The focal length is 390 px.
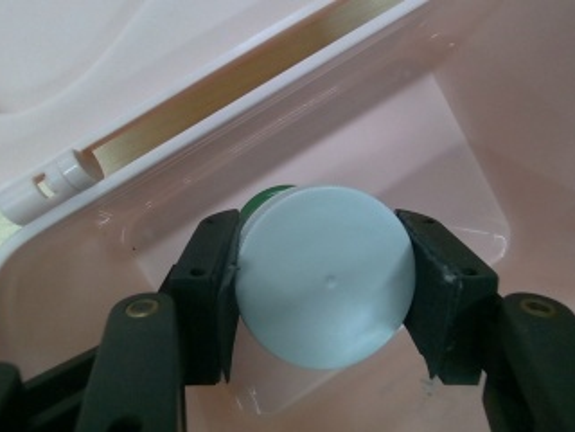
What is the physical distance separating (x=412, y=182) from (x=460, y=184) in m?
0.03

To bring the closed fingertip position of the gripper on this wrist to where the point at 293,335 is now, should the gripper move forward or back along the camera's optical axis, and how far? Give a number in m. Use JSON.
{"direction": "back", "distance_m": 0.028}

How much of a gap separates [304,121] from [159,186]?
0.291ft

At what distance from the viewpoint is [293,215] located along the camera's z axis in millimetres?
86

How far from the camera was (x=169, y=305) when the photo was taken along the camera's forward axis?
0.227 ft

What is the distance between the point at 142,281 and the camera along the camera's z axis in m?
0.21

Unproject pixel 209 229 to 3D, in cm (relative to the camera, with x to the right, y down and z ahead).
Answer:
(-1.9, 0.3, 9.6)

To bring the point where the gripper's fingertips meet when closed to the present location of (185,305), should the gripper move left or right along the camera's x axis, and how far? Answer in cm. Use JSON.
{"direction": "left", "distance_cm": 2.6}

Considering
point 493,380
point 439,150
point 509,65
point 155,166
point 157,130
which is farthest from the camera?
point 439,150

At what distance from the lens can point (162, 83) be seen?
104mm

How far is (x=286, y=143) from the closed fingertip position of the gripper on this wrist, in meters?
0.12

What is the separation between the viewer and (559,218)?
8.27 inches

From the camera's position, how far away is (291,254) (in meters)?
0.09

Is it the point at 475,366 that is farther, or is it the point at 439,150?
the point at 439,150

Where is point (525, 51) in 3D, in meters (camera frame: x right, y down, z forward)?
(0.106, -0.073, 0.174)

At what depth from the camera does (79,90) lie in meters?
0.10

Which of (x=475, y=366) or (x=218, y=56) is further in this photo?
(x=218, y=56)

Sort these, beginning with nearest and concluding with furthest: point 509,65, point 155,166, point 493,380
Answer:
point 493,380, point 155,166, point 509,65

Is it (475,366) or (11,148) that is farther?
(11,148)

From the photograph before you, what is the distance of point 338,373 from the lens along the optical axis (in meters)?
0.24

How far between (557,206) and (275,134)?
6.11 inches

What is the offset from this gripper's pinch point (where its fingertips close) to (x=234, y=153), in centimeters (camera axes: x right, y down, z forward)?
(-3.6, -4.2, 10.2)

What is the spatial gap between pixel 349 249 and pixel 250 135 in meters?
0.14

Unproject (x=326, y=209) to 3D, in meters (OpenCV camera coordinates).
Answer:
(0.009, -0.001, 0.087)

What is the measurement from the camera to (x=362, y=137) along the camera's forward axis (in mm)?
231

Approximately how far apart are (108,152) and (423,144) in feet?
0.59
